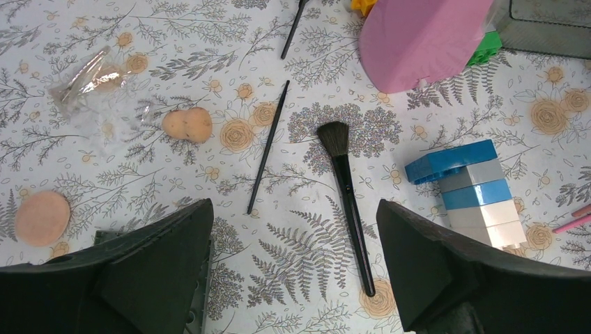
If the peanut-shaped peach sponge near x=187, y=124 must leave the photo by the nearest side, which way does it travel, right or left?
=> left
Which side of the peanut-shaped peach sponge near x=187, y=124 do I nudge, left or right, so it ends up closer to the middle of the image?
=> left
To tap the round peach sponge near x=42, y=218 on the edge nearest to the gripper, which edge should the gripper aim for, left or right as seen by the camera?
=> right
With the gripper at the image centre, which of its sides is less likely to bump the round peach sponge near x=42, y=218, left or right?
=> right
